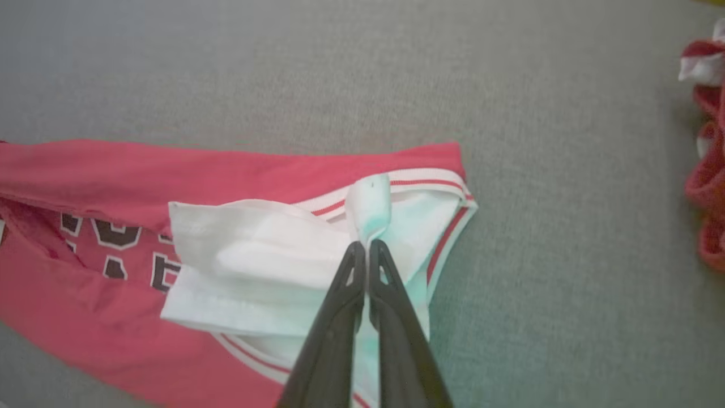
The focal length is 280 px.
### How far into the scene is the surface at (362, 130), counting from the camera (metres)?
Around 0.190 metres.

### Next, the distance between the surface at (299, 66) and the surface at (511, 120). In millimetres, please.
Best guess: 160 millimetres.

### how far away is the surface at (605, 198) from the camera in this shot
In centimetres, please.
Estimated at 16.2 centimetres.

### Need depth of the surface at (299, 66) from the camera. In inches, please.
I'd say 8.4 inches.

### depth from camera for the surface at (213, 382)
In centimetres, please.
Roughly 15.0 centimetres from the viewpoint.

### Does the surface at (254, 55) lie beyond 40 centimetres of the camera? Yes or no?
no

